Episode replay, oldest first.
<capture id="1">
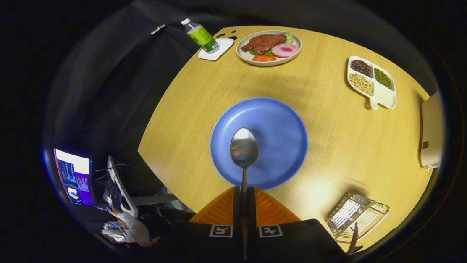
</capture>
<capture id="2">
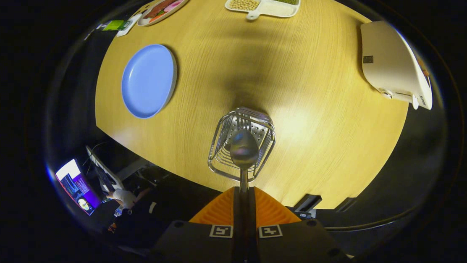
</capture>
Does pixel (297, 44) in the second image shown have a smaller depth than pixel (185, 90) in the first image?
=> Yes
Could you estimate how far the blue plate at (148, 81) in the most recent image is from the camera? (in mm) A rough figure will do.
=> 278 millimetres
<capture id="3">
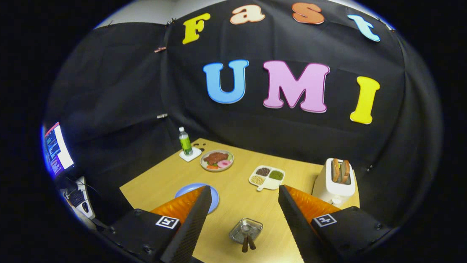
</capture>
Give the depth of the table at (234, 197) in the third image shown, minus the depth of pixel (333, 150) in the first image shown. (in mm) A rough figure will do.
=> 307 millimetres
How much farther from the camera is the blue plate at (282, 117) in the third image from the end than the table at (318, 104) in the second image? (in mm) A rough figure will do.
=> 53 millimetres
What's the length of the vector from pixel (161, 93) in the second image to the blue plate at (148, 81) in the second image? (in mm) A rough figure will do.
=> 66 millimetres
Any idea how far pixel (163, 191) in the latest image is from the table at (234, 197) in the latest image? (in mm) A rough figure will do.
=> 358 millimetres
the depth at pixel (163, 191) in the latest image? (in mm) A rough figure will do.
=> 558 millimetres
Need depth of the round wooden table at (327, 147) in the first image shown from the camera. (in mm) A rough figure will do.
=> 220 millimetres
